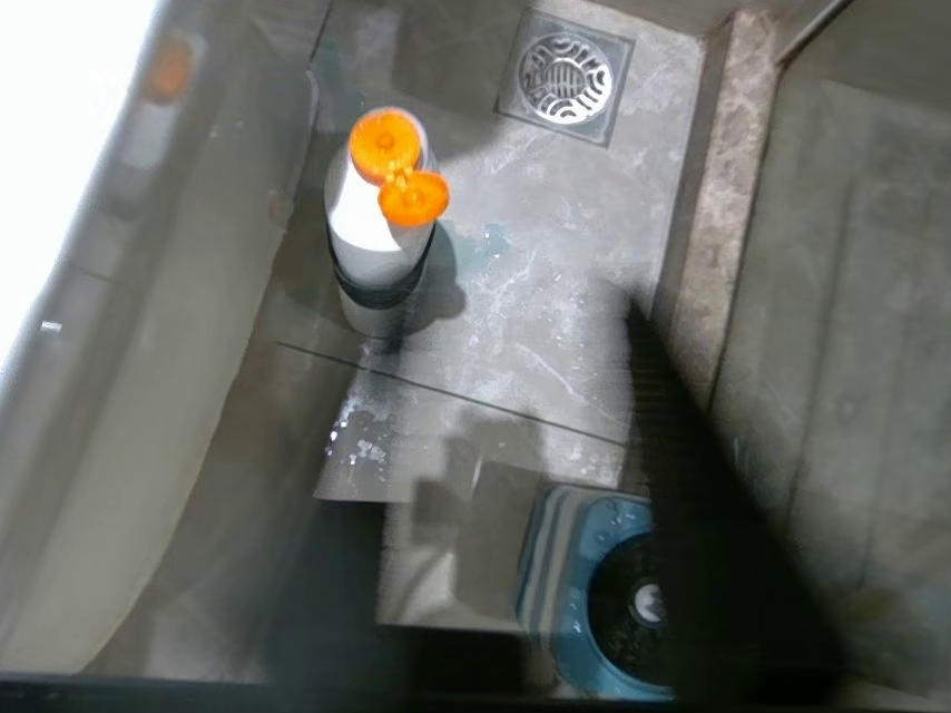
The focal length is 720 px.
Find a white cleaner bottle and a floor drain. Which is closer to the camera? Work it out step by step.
White cleaner bottle: pixel (388, 193), depth: about 30.8 cm
Floor drain: pixel (566, 70), depth: about 61.6 cm
Depths: 30.8 < 61.6
Closer to the camera: white cleaner bottle
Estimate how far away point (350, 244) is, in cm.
35.3
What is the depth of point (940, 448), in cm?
57.2
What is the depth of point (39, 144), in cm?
14.9
